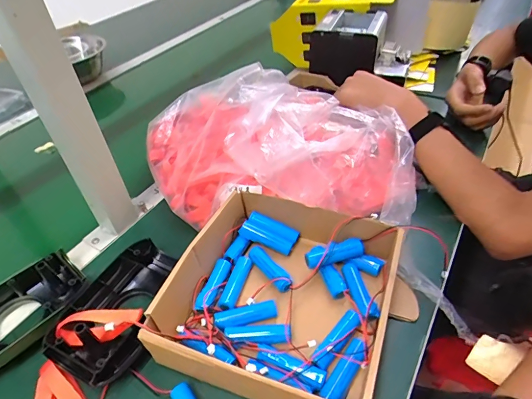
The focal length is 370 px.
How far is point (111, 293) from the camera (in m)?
0.384
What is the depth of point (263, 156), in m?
0.440
